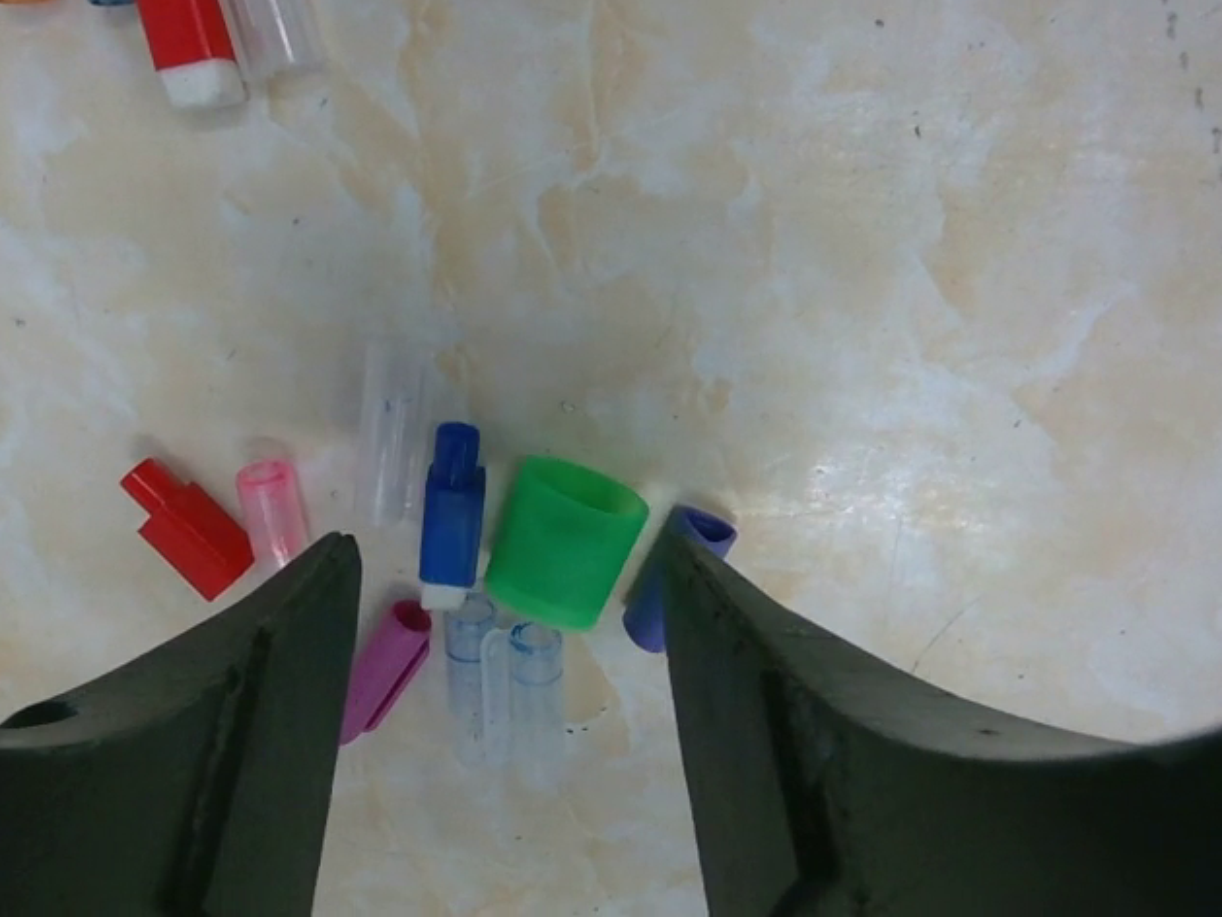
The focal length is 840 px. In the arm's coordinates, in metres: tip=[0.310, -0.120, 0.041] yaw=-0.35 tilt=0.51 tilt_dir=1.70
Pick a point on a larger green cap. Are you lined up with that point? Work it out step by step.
Larger green cap: at (572, 523)
Spot straight below the gripper: (534, 508)
Error right in the image: about 0.008 m
Error up in the image: about -0.001 m
Image right, in the arm's axes = (cos(yaw), sin(yaw)) = (cos(-0.35), sin(-0.35)) = (0.939, -0.343)
Image up, in the arm's axes = (-sin(yaw), cos(yaw)) = (0.343, 0.939)
Move = error right * image right + error up * image up = 0.008 * (0.939, -0.343) + (-0.001) * (0.343, 0.939) = (0.007, -0.004) m
New position = tip + move = (0.310, -0.120) + (0.007, -0.004) = (0.317, -0.124) m
Distance to move = sqrt(0.007^2 + (-0.004)^2) = 0.008 m
Lined up (within 0.02 m)? 0.008 < 0.02, so yes
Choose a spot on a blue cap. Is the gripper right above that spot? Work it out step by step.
Blue cap: at (451, 519)
Spot straight below the gripper: (534, 508)
Error right in the image: about -0.017 m
Error up in the image: about -0.004 m
Image right, in the arm's axes = (cos(yaw), sin(yaw)) = (cos(-0.35), sin(-0.35)) = (0.939, -0.343)
Image up, in the arm's axes = (-sin(yaw), cos(yaw)) = (0.343, 0.939)
Move = error right * image right + error up * image up = -0.017 * (0.939, -0.343) + (-0.004) * (0.343, 0.939) = (-0.017, 0.002) m
New position = tip + move = (0.310, -0.120) + (-0.017, 0.002) = (0.293, -0.118) m
Distance to move = sqrt((-0.017)^2 + 0.002^2) = 0.017 m
Lined up (within 0.02 m)? 0.017 < 0.02, so yes
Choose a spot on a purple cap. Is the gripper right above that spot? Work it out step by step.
Purple cap: at (389, 663)
Spot straight below the gripper: (534, 508)
Error right in the image: about -0.034 m
Error up in the image: about -0.045 m
Image right, in the arm's axes = (cos(yaw), sin(yaw)) = (cos(-0.35), sin(-0.35)) = (0.939, -0.343)
Image up, in the arm's axes = (-sin(yaw), cos(yaw)) = (0.343, 0.939)
Move = error right * image right + error up * image up = -0.034 * (0.939, -0.343) + (-0.045) * (0.343, 0.939) = (-0.047, -0.031) m
New position = tip + move = (0.310, -0.120) + (-0.047, -0.031) = (0.263, -0.151) m
Distance to move = sqrt((-0.047)^2 + (-0.031)^2) = 0.056 m
Lined up (within 0.02 m)? 0.056 >= 0.02, so no
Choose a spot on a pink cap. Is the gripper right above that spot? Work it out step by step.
Pink cap: at (269, 484)
Spot straight below the gripper: (534, 508)
Error right in the image: about -0.059 m
Error up in the image: about -0.002 m
Image right, in the arm's axes = (cos(yaw), sin(yaw)) = (cos(-0.35), sin(-0.35)) = (0.939, -0.343)
Image up, in the arm's axes = (-sin(yaw), cos(yaw)) = (0.343, 0.939)
Move = error right * image right + error up * image up = -0.059 * (0.939, -0.343) + (-0.002) * (0.343, 0.939) = (-0.056, 0.018) m
New position = tip + move = (0.310, -0.120) + (-0.056, 0.018) = (0.254, -0.102) m
Distance to move = sqrt((-0.056)^2 + 0.018^2) = 0.059 m
Lined up (within 0.02 m)? 0.059 >= 0.02, so no
